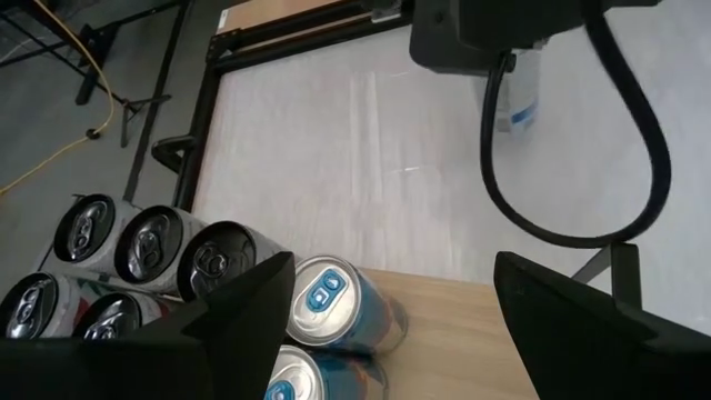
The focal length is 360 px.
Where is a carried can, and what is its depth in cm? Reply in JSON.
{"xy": [228, 249], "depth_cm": 21.2}
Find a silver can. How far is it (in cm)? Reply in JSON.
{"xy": [92, 223], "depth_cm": 25.9}
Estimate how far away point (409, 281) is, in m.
0.328
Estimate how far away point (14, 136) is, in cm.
239.4
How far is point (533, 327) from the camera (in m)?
0.085
